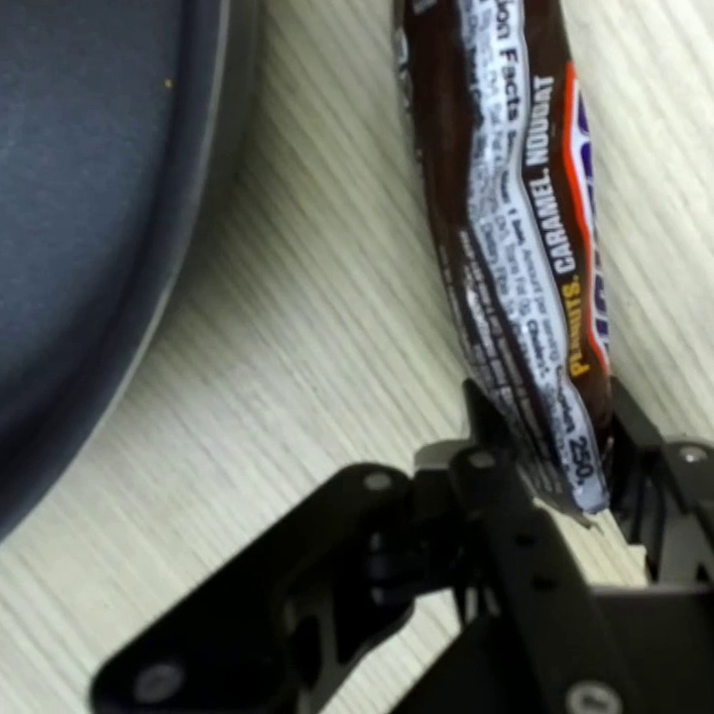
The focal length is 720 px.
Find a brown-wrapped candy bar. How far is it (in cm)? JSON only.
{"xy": [488, 80], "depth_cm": 12.9}
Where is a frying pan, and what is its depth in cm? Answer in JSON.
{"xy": [25, 120], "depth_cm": 16.3}
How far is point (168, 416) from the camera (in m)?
0.184
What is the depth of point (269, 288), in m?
0.173
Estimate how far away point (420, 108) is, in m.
0.139
